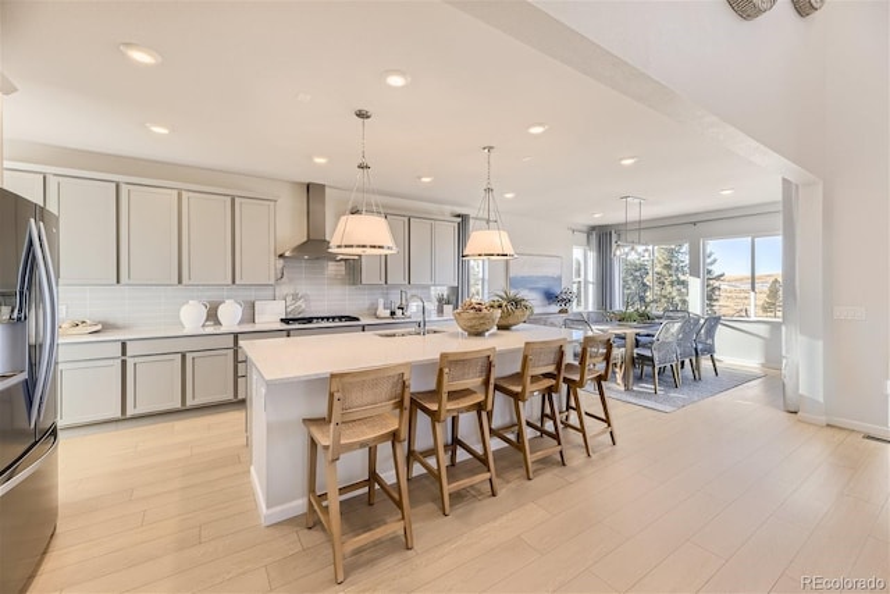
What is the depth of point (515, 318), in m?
3.658
